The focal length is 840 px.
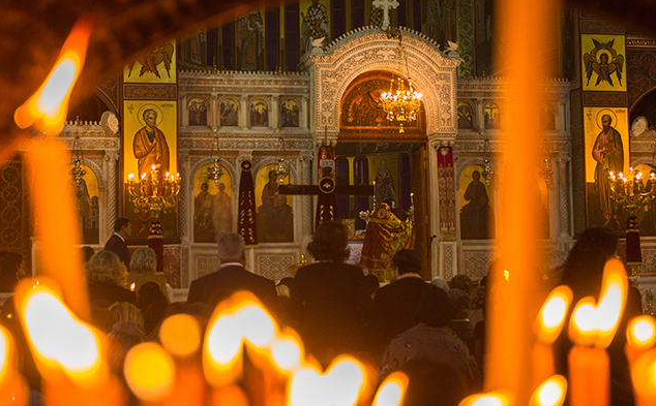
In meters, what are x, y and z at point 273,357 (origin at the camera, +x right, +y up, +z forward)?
(-0.18, -0.51, 2.79)

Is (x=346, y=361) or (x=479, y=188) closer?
(x=346, y=361)

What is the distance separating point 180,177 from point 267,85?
7.66 ft

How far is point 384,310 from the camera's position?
4.85 meters

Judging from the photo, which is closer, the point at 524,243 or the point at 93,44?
the point at 93,44

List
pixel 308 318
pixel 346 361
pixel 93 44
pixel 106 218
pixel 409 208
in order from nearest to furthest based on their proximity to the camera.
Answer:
1. pixel 93 44
2. pixel 346 361
3. pixel 308 318
4. pixel 106 218
5. pixel 409 208

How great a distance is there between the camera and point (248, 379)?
2986 millimetres

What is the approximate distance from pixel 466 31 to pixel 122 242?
533 inches

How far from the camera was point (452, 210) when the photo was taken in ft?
50.3

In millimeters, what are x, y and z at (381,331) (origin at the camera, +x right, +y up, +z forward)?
(307, -738, 4837)

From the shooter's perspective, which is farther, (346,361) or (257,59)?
(257,59)

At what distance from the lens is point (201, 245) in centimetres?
1524

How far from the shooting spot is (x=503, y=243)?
597 inches

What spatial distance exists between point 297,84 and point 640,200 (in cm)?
671

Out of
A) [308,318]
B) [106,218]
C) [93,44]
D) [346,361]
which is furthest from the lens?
[106,218]

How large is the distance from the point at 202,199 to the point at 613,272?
500 inches

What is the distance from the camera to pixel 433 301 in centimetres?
392

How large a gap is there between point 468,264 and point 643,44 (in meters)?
5.69

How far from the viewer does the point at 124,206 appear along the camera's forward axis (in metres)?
14.7

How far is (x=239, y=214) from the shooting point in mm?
14641

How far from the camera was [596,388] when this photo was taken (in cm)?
299

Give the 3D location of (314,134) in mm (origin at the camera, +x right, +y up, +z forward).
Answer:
(-249, 1235, 15257)

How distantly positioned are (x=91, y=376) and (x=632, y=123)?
620 inches
